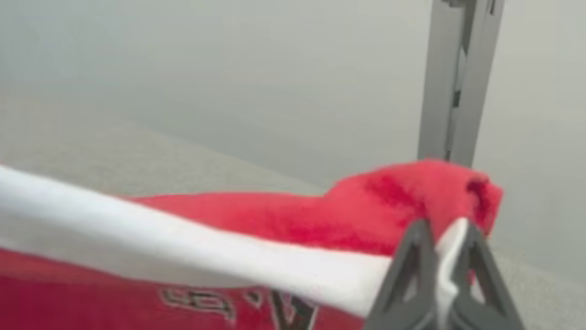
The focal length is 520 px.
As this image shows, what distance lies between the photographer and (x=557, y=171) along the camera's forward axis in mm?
568

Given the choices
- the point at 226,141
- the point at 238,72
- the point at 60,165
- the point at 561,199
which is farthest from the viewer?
the point at 226,141

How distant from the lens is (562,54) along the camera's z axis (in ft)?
1.675

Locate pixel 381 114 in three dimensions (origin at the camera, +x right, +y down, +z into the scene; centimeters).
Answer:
(11.5, -6.6, 68.3)

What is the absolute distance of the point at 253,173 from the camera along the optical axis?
1.609ft

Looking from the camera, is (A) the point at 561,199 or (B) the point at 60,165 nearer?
(B) the point at 60,165

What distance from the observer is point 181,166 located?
480 mm

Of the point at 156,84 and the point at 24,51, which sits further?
the point at 24,51

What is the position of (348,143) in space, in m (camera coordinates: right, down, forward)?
(0.078, -0.029, 0.738)

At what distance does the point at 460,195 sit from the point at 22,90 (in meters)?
0.612

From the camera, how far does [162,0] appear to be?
0.821 m

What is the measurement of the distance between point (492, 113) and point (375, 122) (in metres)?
0.162

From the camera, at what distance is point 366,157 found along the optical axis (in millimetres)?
727

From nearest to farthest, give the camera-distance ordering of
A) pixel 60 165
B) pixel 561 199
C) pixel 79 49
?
pixel 60 165 < pixel 561 199 < pixel 79 49

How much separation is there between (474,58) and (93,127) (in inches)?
15.70

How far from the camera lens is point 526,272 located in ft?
1.146

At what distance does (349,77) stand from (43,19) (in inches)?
23.33

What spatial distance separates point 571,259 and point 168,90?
0.666m

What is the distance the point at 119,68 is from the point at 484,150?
624 millimetres

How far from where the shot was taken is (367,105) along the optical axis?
27.19 inches

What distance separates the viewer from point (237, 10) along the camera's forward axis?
747 millimetres

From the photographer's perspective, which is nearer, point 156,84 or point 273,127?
point 273,127

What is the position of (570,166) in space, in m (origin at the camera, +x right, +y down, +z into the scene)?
(0.321, 0.000, 0.555)
